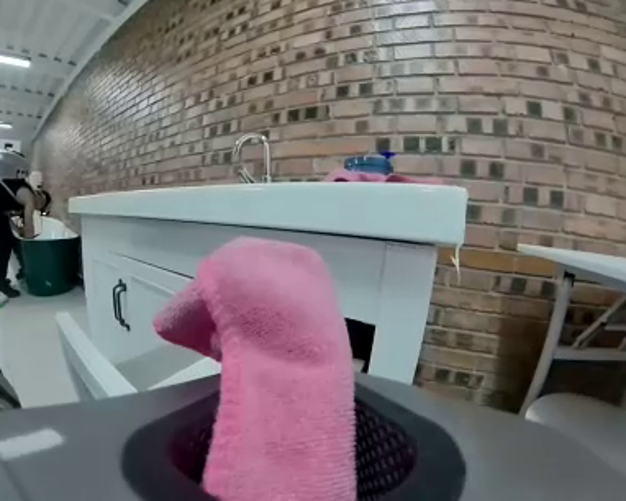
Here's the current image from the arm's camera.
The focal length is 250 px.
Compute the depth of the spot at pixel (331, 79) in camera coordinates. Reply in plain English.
The spot at pixel (331, 79) appears at a camera distance of 0.722 m.
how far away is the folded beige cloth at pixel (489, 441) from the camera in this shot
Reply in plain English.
I can't find the folded beige cloth in this picture.
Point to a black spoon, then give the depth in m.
I can't spot any black spoon.
